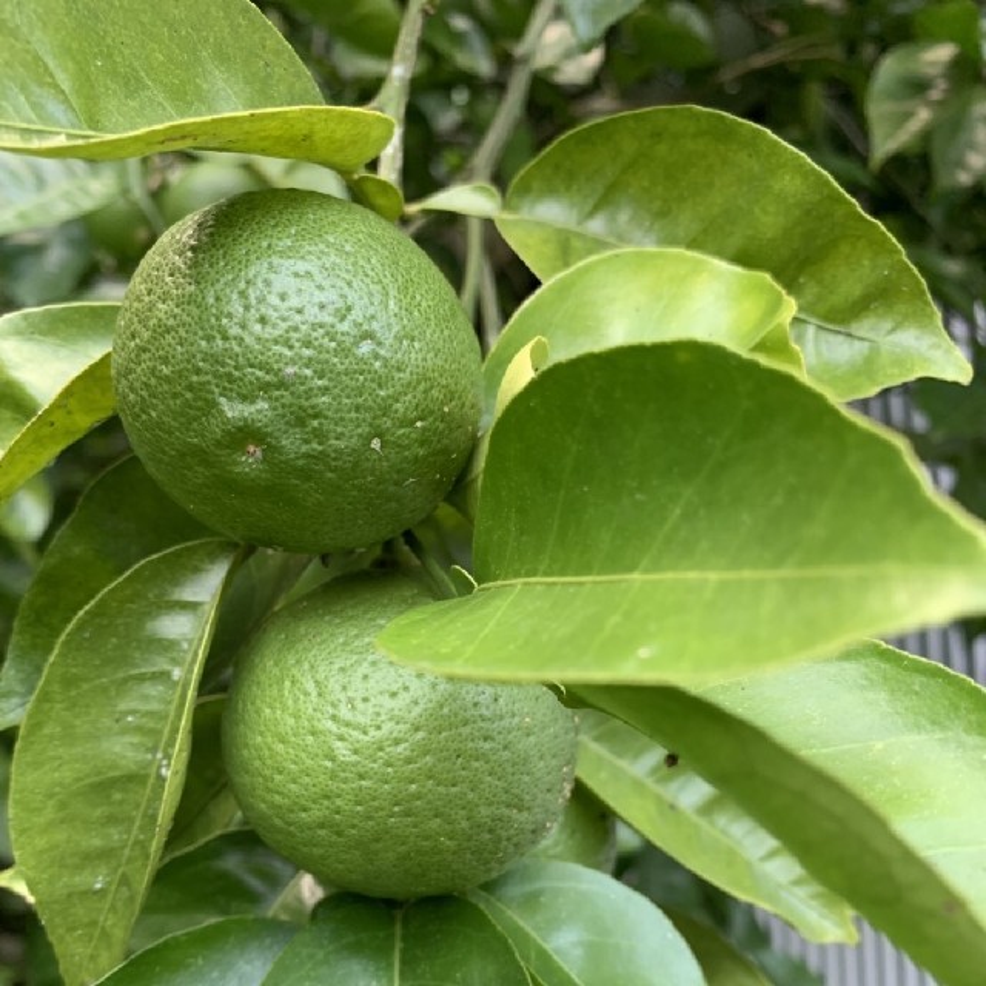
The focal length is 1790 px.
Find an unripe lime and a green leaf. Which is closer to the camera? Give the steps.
Unripe lime: pixel (298, 372), depth ≈ 27.6 cm
Green leaf: pixel (737, 227), depth ≈ 33.1 cm
Compare the depths: 27.6 < 33.1
Answer: unripe lime
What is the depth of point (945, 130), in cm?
47.2
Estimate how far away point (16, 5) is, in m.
0.278
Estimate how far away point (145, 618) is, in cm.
31.5
